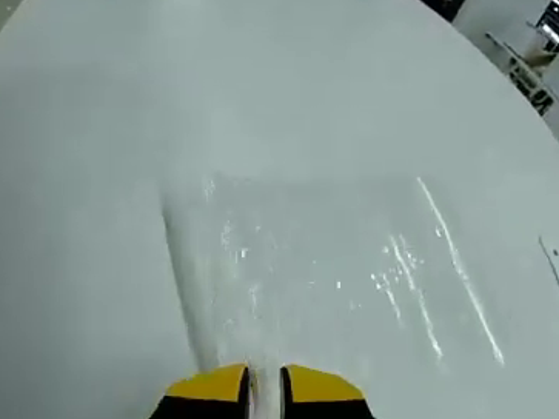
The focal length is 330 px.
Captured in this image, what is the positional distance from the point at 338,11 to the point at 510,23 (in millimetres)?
2320

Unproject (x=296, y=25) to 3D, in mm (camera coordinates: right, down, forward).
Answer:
(25, -240, 376)

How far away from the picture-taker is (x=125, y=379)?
0.381ft

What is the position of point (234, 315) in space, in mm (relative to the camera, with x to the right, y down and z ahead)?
(-21, 51, 151)

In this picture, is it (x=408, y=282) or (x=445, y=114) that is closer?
(x=408, y=282)

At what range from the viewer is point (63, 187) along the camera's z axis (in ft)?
0.51

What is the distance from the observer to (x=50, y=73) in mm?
197

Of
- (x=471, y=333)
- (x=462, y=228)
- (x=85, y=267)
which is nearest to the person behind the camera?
(x=85, y=267)

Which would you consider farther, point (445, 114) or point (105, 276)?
point (445, 114)

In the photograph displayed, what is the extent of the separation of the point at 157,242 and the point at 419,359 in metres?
0.17

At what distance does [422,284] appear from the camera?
0.20 m

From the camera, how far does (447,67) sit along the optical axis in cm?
52.6

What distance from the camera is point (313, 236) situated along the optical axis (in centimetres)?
19.4

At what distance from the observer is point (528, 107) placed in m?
0.71

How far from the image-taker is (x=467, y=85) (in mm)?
510

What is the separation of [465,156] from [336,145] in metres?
0.19

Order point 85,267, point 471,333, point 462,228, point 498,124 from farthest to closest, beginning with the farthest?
point 498,124
point 462,228
point 471,333
point 85,267

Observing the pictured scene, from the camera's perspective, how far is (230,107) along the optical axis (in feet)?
0.78

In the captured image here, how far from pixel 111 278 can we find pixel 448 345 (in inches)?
8.11

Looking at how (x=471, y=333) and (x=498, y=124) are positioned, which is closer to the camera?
(x=471, y=333)

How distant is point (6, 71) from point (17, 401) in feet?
0.83

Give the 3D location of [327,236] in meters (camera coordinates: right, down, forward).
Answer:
(0.029, 0.017, 0.197)

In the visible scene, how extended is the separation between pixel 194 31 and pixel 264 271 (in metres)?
0.26
